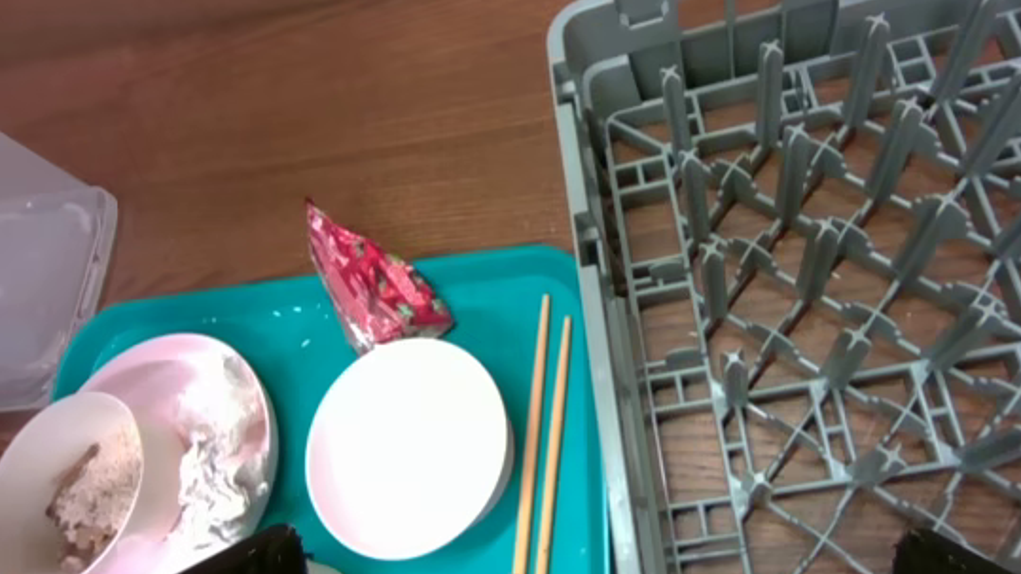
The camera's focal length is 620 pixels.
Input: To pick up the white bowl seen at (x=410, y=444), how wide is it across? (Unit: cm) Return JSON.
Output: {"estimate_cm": 11.8}
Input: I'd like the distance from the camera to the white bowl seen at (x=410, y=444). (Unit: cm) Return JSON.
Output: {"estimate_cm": 37.4}
